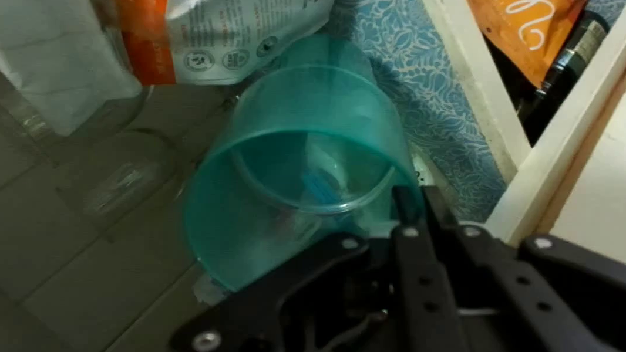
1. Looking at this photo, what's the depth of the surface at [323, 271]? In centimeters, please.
10.8 centimeters
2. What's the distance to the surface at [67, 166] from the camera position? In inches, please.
15.2 inches
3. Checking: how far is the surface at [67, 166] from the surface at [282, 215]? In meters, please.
0.266 meters
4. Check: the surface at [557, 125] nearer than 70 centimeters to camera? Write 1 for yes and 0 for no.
1
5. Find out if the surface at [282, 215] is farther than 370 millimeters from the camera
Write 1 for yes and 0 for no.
0
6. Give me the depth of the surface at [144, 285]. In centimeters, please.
42.3 centimeters
